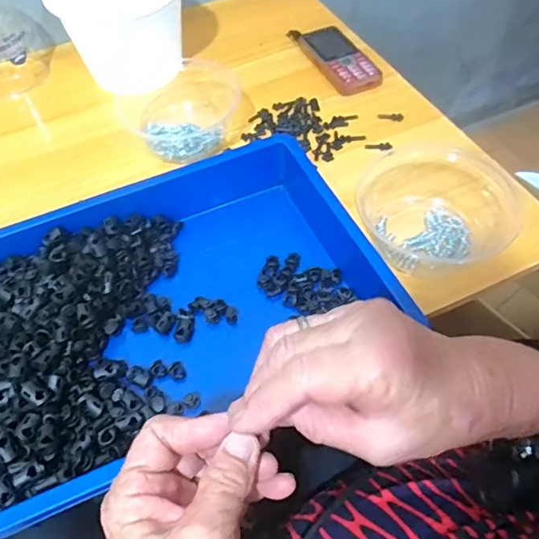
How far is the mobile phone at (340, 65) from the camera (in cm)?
65.8
